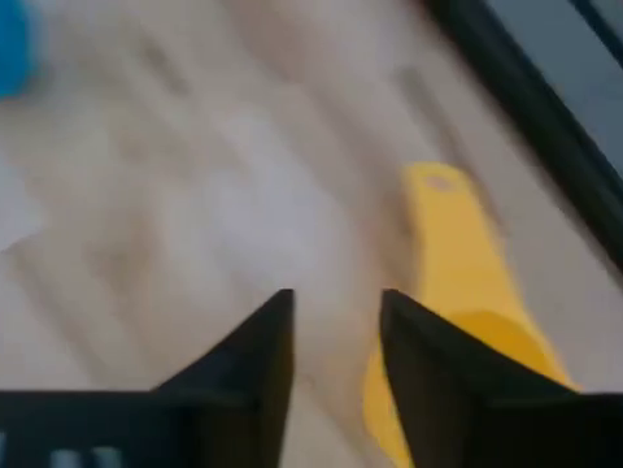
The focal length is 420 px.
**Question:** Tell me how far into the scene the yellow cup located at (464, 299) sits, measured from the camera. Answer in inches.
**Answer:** The camera is 6.5 in from the yellow cup located at (464, 299).

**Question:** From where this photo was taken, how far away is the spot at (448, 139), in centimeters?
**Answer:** About 23.2 cm.

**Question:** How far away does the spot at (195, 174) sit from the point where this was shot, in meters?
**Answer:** About 0.196 m.

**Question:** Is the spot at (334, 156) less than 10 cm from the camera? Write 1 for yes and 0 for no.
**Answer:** 0

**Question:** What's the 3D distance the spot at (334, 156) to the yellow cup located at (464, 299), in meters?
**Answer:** Just about 0.094 m.

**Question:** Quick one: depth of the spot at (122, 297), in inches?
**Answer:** The camera is 7.0 in from the spot at (122, 297).

